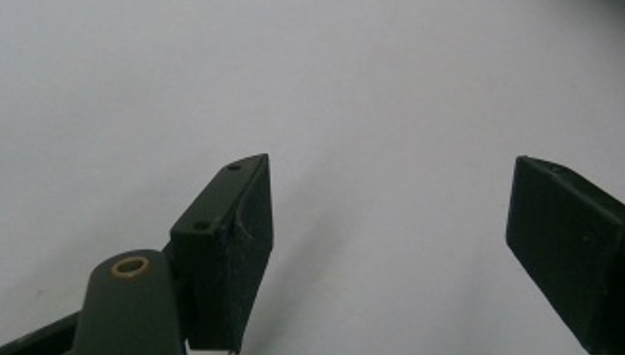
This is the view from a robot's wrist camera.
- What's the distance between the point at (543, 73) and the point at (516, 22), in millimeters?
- 44 millimeters.
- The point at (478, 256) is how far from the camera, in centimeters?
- 17.0 centimeters.
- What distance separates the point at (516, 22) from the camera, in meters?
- 0.261 meters.
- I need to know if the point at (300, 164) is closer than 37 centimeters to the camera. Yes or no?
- Yes.
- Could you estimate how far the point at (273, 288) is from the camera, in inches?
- 5.8 inches.
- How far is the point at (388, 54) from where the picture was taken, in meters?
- 0.217 meters.
